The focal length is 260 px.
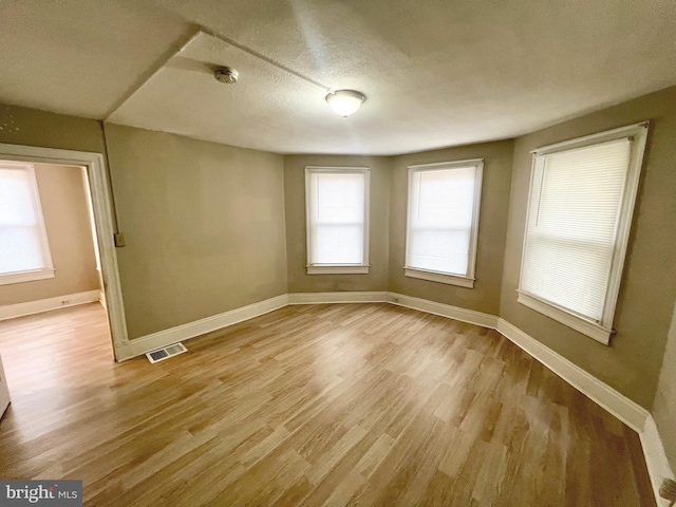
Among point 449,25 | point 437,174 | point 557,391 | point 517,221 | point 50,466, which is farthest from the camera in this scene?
point 437,174

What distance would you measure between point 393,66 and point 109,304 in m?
3.35

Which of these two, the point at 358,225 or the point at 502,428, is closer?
the point at 502,428

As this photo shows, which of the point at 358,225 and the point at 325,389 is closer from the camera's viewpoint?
the point at 325,389

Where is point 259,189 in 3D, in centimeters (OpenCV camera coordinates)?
(-116, -94, 379)

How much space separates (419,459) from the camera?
5.41 feet

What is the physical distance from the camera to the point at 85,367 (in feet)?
8.63

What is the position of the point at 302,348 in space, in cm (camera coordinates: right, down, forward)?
(-41, 110, 300)

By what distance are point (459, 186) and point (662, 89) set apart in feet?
6.09

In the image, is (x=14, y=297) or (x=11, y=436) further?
(x=14, y=297)

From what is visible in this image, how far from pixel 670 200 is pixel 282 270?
410 centimetres

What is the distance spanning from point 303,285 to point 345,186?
179 cm

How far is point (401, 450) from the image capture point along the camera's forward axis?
171cm

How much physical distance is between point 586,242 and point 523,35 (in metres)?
1.93

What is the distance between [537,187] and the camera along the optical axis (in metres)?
2.77

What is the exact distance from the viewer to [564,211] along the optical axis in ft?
8.13

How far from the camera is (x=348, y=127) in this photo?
264cm

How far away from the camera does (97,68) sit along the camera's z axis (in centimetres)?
152

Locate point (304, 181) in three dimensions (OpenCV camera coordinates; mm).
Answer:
(-526, -1144, 4059)

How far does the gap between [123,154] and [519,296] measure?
4613 mm

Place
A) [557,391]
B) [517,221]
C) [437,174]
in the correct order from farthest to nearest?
[437,174] > [517,221] > [557,391]

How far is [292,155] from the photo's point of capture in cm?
404

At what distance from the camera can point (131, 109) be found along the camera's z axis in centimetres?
216
